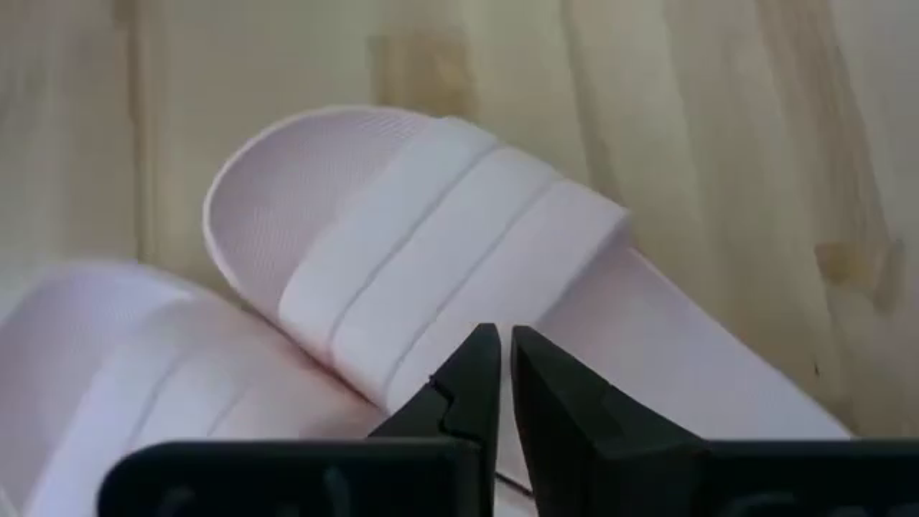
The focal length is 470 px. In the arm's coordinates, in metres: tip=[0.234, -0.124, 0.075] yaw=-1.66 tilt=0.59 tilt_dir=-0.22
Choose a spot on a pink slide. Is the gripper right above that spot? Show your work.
Pink slide: pixel (397, 231)
Going straight down, the gripper lands at: (473, 357)
Gap right in the picture ≈ -0.027 m
Gap up in the picture ≈ 0.035 m
Picture right, in the arm's axes = (cos(yaw), sin(yaw)) = (cos(-1.66), sin(-1.66)) = (-0.089, -0.996)
Picture up, in the arm's axes = (-sin(yaw), cos(yaw)) = (0.996, -0.089)
Move = gap right × picture right + gap up × picture up = -0.027 × (-0.089, -0.996) + 0.035 × (0.996, -0.089) = (0.037, 0.024) m
Goal = tip + move = (0.234, -0.124) + (0.037, 0.024) = (0.271, -0.100) m
Distance to move = √(0.037² + 0.024²) = 0.044 m
Lined up (within 0.02 m)? 0.044 ≥ 0.02, so no
